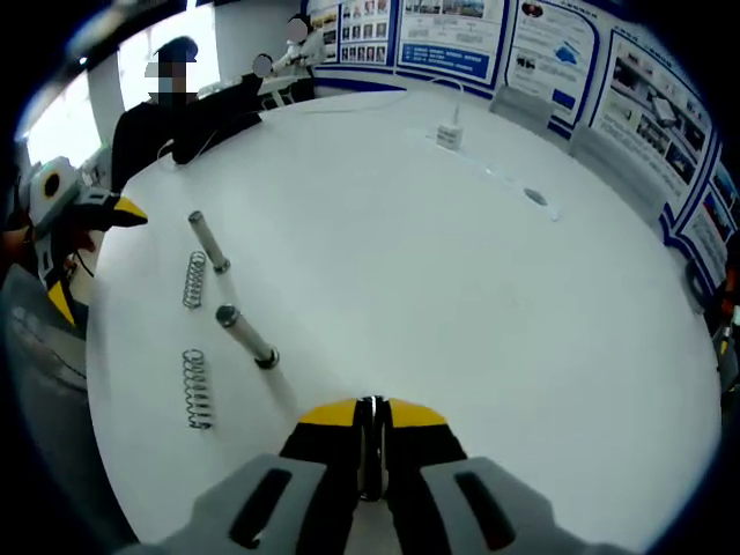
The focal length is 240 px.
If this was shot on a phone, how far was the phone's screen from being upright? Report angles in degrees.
About 52 deg
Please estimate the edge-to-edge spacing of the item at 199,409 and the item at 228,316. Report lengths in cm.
About 4 cm
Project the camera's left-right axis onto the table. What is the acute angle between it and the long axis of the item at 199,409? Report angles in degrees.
About 72 deg
